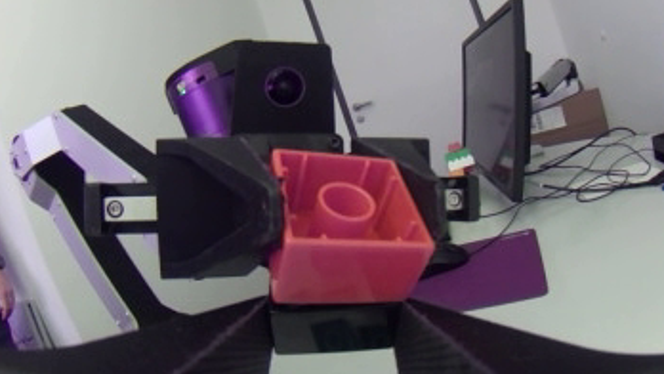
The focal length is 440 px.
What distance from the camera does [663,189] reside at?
26.13 inches

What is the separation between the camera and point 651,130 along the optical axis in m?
1.238

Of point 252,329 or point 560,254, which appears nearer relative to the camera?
point 252,329

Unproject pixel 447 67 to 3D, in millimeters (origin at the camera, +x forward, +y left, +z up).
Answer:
(2530, -705, 733)

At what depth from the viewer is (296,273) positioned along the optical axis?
0.085m

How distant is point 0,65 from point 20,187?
40.9 centimetres

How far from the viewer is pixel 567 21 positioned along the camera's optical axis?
1962mm

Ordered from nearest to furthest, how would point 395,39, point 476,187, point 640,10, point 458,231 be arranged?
point 476,187 < point 458,231 < point 640,10 < point 395,39

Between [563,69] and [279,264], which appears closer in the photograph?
[279,264]

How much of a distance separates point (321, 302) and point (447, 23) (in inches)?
105.22

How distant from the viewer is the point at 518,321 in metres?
0.497

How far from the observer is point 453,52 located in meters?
2.492

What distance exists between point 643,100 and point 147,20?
2.083 metres

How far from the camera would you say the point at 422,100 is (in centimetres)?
263.5

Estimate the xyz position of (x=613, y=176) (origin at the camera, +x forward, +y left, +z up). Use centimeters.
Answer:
(82.5, -62.8, 2.5)

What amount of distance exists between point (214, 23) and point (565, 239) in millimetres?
2186

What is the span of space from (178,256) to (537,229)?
74.7 centimetres

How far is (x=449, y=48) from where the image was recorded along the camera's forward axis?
98.22 inches

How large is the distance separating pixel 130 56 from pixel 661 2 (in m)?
1.911

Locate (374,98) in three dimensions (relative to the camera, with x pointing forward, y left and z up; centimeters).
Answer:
(274.1, -27.4, 57.0)

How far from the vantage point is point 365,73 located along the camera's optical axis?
2.721 m

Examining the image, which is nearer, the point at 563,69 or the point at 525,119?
the point at 525,119

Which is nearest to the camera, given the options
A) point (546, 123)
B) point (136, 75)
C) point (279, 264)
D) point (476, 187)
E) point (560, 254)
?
point (279, 264)
